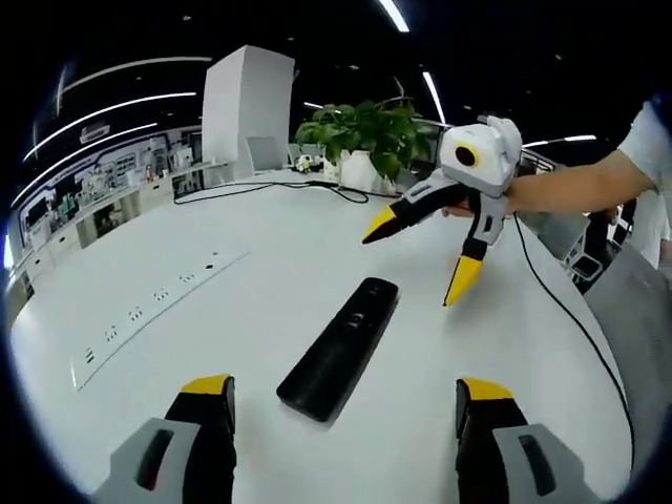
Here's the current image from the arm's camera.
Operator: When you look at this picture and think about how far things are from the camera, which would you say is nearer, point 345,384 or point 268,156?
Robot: point 345,384
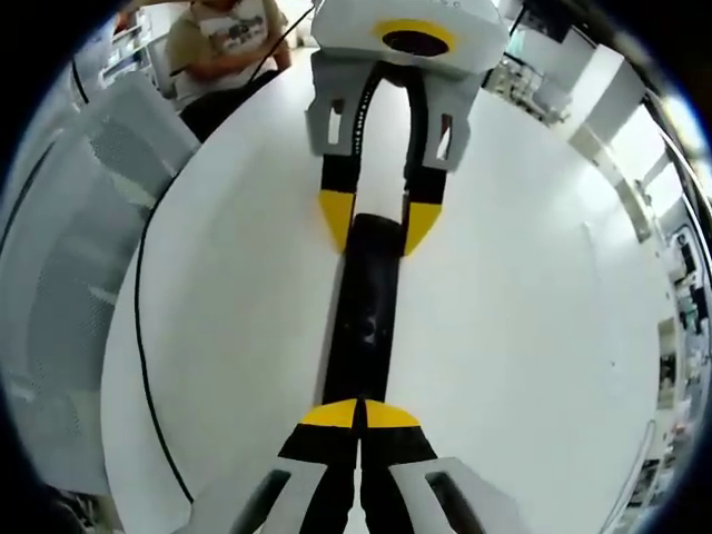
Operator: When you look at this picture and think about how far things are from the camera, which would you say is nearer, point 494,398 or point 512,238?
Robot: point 494,398
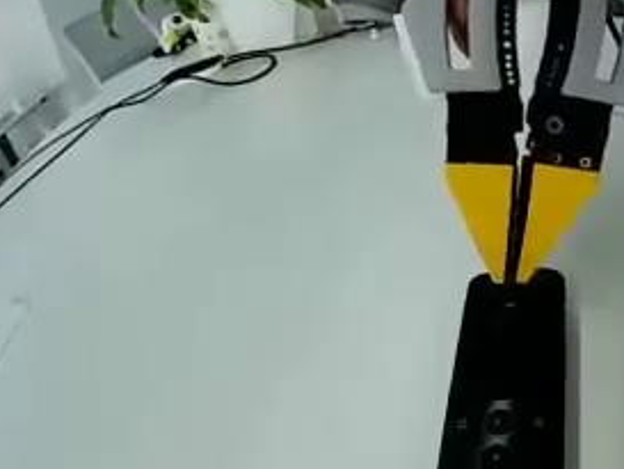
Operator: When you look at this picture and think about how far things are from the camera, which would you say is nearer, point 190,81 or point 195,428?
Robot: point 195,428
